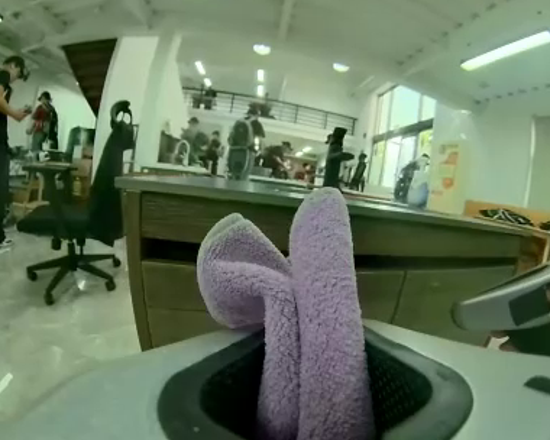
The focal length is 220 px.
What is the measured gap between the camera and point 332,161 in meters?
0.67

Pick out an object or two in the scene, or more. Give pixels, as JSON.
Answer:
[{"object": "purple cloth", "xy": [311, 319]}]

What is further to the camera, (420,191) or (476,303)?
(420,191)

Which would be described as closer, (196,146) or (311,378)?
(311,378)

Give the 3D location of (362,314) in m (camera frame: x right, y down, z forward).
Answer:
(0.135, 0.152, 0.314)

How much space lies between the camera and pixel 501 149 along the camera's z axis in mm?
2544

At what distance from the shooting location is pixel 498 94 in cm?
232.9

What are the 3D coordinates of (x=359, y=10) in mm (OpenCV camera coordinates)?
(915, -2500, 1852)

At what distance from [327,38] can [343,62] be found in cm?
43.6

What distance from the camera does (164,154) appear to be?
317.7 centimetres

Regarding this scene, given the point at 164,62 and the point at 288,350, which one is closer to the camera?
the point at 288,350

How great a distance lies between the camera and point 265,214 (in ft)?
0.86

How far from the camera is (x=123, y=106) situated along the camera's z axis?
3.905ft

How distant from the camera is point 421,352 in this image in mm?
57

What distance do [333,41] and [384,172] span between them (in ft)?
12.66

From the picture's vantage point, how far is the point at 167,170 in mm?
2650

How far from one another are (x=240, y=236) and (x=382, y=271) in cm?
27.6

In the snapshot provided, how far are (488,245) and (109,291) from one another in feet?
5.86
